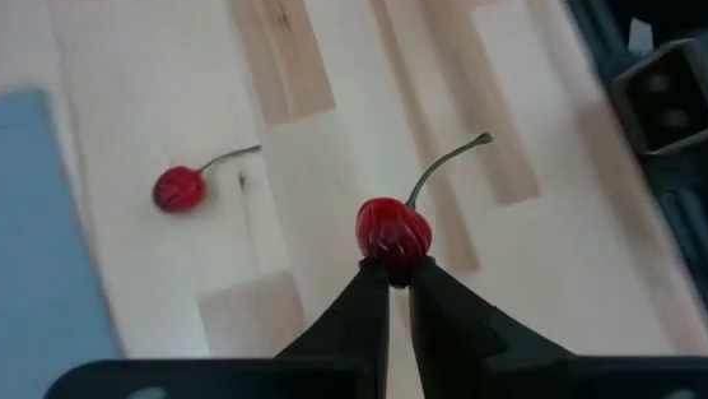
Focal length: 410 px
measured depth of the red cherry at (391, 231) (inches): 4
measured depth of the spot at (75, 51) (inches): 9
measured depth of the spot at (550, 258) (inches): 8
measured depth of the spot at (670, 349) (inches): 8
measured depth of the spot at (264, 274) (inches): 8
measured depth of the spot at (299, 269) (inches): 8
